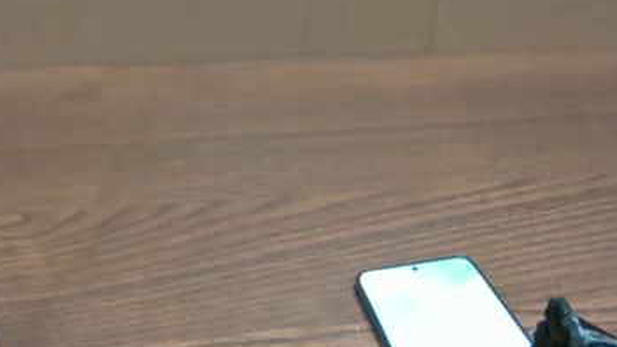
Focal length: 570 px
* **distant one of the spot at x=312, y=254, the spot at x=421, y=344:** spot at x=312, y=254
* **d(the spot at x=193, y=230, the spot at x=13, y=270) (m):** 0.112
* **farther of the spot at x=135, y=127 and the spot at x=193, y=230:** spot at x=135, y=127
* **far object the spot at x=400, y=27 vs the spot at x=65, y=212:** spot at x=400, y=27
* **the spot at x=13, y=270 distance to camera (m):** 0.334
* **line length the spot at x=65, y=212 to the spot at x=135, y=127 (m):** 0.125
